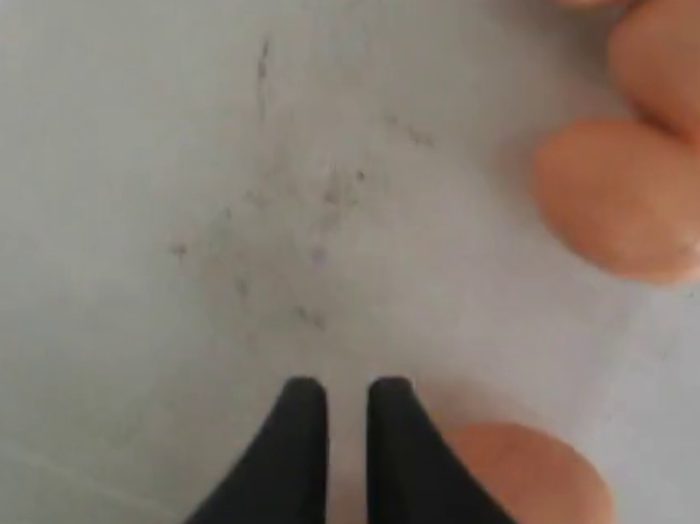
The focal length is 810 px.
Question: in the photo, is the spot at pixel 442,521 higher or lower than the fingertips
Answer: lower

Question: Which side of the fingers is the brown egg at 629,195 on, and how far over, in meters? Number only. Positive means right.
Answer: 0.072

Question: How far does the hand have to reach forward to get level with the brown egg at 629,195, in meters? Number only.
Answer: 0.099

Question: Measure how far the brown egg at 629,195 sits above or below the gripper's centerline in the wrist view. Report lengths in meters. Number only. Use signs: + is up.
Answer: 0.003

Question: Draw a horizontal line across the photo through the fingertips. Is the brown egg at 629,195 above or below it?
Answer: above

